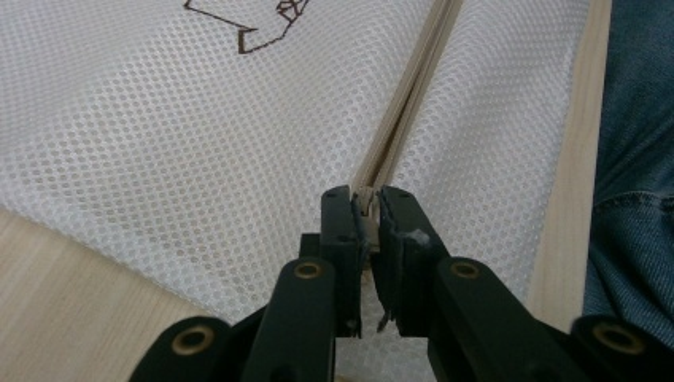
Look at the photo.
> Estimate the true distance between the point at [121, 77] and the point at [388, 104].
131mm
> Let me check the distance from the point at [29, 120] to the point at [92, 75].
34mm
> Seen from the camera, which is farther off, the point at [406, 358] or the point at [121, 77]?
the point at [121, 77]
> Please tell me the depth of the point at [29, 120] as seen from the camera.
159mm
